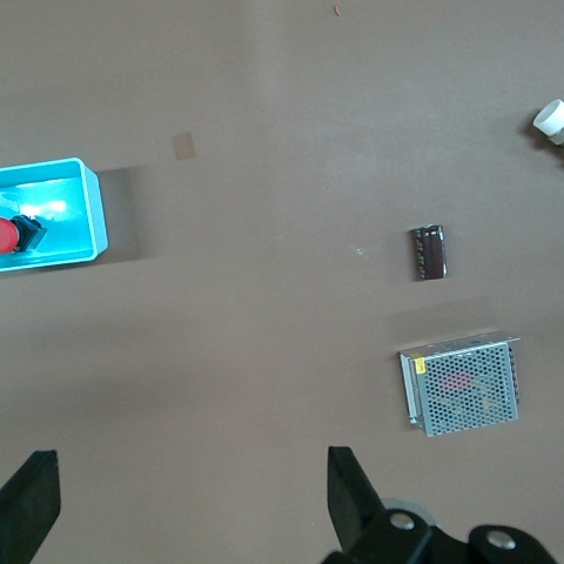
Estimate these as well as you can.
Q: My fingers need to get to the red button at [0, 235]. Left or right, up or down, forward or back, by how much each? Report lengths in centimeters.
A: 22.8 cm left / 8.9 cm up / 32.5 cm forward
